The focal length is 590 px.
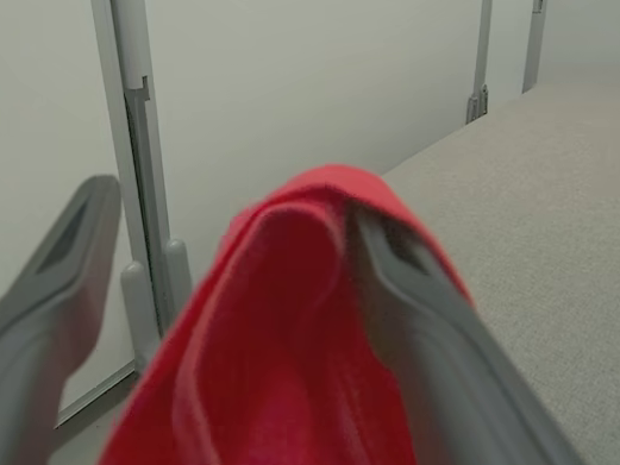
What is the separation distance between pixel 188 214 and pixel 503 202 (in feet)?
1.47

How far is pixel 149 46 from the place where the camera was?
28.35 inches

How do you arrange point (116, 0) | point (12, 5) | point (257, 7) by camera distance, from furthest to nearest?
1. point (257, 7)
2. point (116, 0)
3. point (12, 5)

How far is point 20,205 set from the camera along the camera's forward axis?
0.65 metres

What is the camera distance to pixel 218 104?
853 millimetres

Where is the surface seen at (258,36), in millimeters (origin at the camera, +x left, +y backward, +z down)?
(77, -868, -305)

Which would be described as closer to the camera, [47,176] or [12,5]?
[12,5]

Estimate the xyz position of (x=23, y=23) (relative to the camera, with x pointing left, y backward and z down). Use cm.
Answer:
(31.1, -57.9, -22.7)

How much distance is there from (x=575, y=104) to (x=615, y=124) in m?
0.11

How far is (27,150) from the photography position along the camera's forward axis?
63.5 centimetres

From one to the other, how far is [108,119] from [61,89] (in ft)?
0.26

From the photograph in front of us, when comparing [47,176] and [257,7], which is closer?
[47,176]

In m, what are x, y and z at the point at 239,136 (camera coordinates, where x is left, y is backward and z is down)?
(0.111, -0.911, -0.155)

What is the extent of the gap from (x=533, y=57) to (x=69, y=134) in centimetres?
120.8

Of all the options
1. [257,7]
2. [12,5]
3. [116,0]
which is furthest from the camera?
[257,7]

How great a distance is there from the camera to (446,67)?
4.534ft

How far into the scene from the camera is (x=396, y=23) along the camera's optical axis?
3.783 feet

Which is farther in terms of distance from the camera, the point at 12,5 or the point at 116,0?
the point at 116,0

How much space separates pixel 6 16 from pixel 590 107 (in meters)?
0.86

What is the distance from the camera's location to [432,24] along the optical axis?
1262 millimetres

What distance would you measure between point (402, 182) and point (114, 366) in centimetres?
48.4

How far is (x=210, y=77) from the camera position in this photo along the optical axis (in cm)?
82.0

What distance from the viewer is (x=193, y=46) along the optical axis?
0.78m
